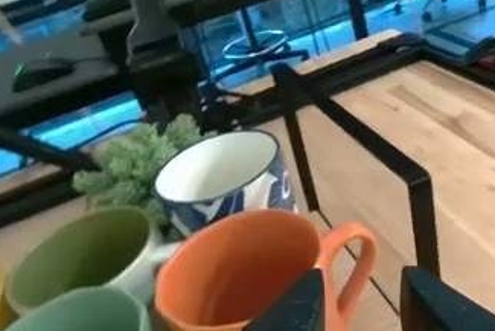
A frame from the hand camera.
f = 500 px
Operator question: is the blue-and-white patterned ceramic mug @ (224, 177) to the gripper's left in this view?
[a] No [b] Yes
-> b
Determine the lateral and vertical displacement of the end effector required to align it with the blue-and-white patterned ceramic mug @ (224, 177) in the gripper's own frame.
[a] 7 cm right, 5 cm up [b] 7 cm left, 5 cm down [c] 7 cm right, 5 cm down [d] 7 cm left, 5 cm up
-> b
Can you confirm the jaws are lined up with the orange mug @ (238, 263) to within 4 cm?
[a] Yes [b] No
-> b
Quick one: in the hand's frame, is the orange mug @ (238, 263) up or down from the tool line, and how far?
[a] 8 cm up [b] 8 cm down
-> b
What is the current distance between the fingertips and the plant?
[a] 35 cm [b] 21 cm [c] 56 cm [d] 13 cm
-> a
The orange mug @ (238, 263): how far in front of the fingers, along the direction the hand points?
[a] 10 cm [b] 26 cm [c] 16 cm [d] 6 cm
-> c
